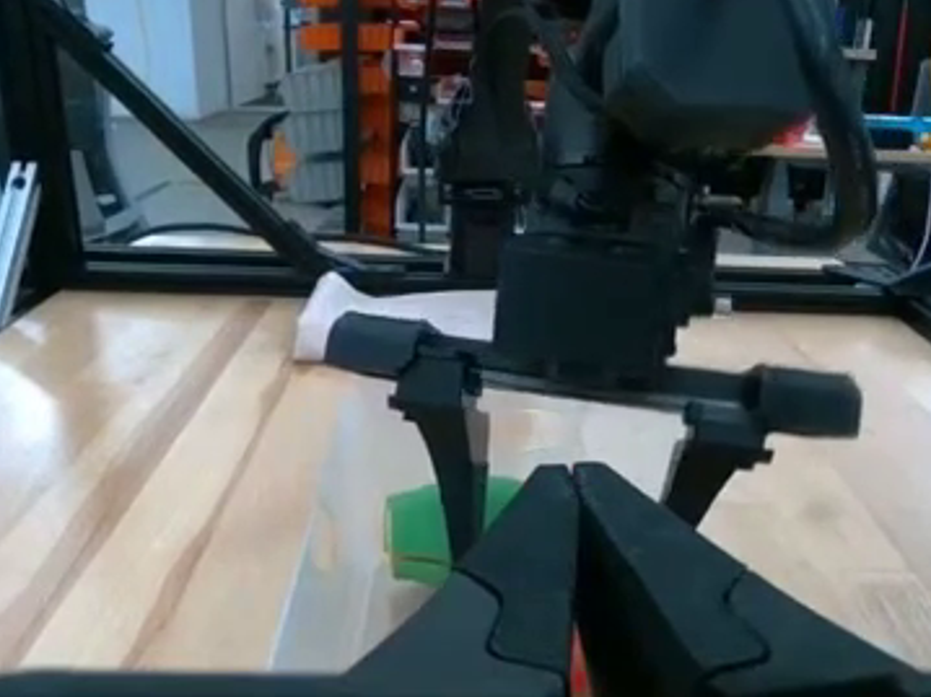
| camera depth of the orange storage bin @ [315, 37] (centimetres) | 237.4 |
